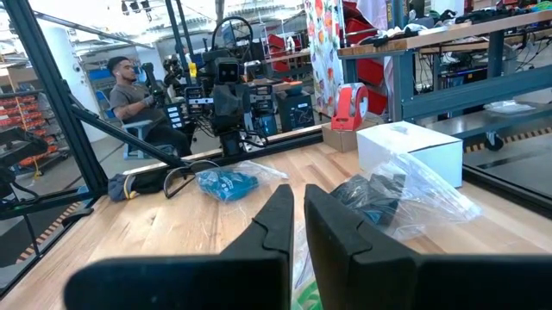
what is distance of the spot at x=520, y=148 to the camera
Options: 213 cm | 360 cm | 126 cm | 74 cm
213 cm
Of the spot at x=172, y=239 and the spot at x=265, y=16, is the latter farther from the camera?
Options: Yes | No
Yes
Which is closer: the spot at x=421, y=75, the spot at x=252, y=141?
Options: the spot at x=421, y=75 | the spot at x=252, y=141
the spot at x=252, y=141
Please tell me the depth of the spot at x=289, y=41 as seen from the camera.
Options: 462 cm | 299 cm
462 cm
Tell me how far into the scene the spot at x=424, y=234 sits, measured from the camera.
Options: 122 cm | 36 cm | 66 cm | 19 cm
36 cm
